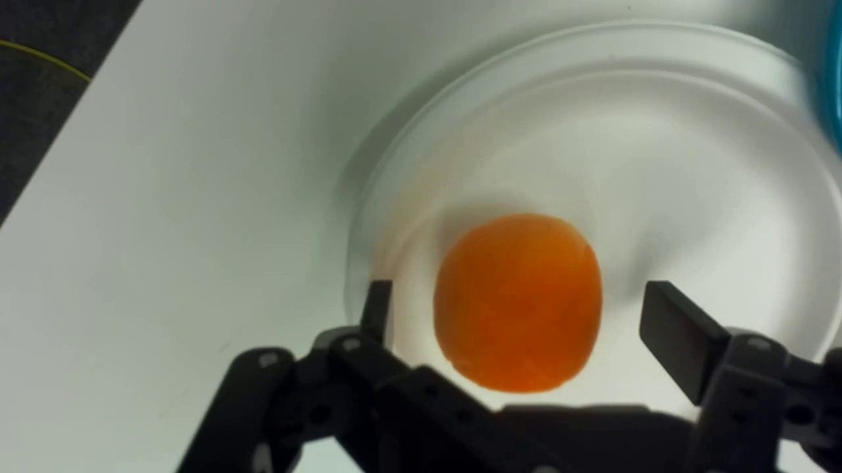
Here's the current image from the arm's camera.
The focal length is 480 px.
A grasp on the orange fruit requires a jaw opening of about five centimetres.
